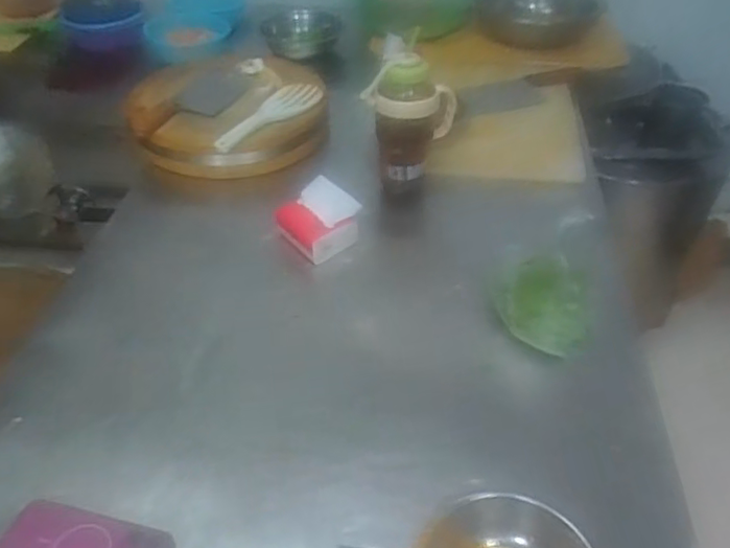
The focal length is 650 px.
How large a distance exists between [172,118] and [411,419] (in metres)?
0.70

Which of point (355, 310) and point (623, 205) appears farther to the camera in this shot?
point (623, 205)

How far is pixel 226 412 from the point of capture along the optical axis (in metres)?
0.77

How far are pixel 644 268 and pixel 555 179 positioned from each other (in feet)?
2.07

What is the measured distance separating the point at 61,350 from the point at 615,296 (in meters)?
0.72

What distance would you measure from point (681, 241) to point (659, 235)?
58mm

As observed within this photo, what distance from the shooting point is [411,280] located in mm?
946

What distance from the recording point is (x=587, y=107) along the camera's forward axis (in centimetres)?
149.2

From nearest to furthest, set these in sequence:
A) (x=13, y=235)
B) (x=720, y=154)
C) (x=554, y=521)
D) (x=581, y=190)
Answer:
(x=554, y=521) < (x=581, y=190) < (x=720, y=154) < (x=13, y=235)

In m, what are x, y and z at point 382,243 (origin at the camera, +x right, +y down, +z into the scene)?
(0.029, -0.049, 1.039)

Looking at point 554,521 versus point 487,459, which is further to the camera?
point 487,459

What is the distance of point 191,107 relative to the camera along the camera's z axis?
1169 mm

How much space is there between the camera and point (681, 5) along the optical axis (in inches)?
80.13

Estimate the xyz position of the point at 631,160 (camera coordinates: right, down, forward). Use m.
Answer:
(0.621, -0.264, 1.509)

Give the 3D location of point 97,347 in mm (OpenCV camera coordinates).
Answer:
(-345, 95, 835)

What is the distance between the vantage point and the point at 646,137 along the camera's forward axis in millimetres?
1480

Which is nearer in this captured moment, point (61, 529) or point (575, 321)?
point (61, 529)

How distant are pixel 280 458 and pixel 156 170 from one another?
614 millimetres

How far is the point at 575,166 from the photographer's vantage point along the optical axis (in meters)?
1.14

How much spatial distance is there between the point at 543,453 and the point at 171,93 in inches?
35.73

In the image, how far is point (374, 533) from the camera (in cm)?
64.2

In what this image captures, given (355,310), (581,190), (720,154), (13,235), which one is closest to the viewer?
(355,310)

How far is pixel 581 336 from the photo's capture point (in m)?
0.82
